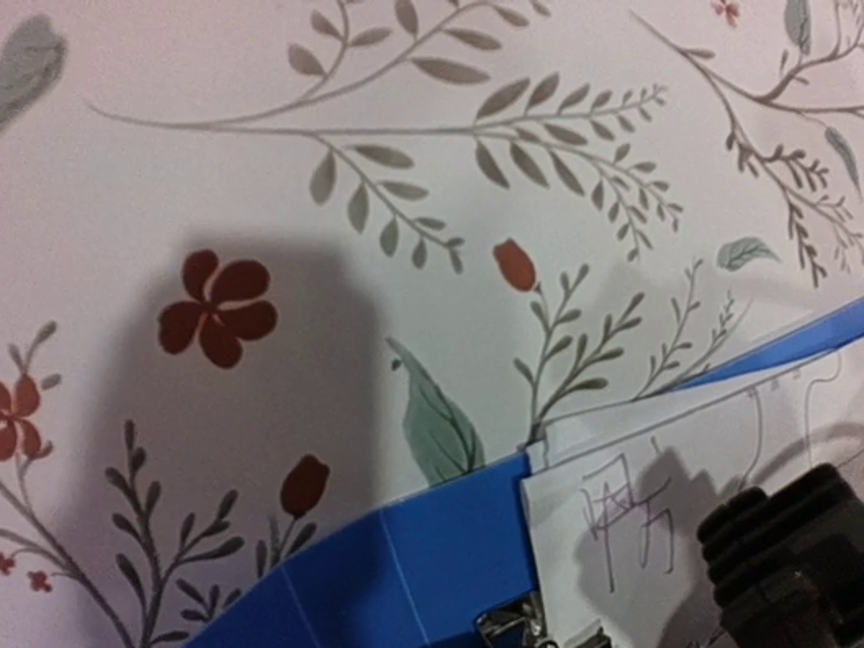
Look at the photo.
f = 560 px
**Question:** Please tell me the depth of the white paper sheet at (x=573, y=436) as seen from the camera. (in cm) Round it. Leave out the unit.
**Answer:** 10

